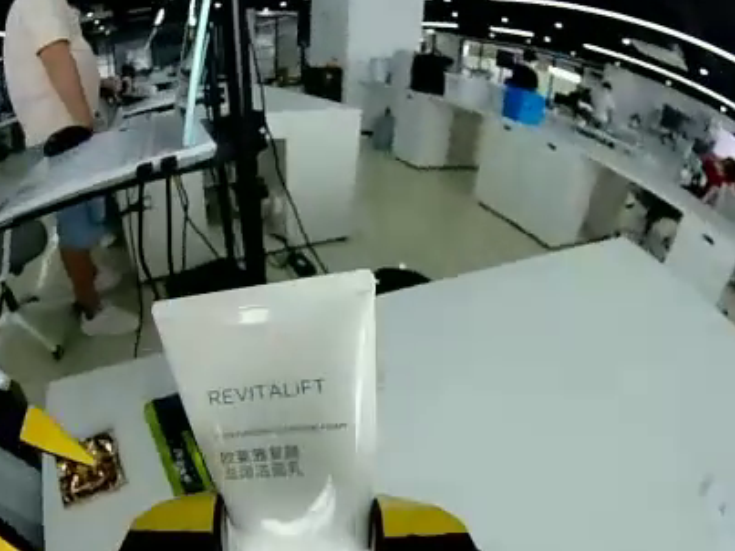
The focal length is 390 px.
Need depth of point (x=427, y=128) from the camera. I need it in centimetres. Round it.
338 centimetres

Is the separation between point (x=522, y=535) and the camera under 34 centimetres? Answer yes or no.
Yes

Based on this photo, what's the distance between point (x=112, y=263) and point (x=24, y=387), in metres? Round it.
0.88 metres

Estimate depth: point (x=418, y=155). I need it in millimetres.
3520 millimetres

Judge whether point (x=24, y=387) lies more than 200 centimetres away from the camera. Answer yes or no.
No

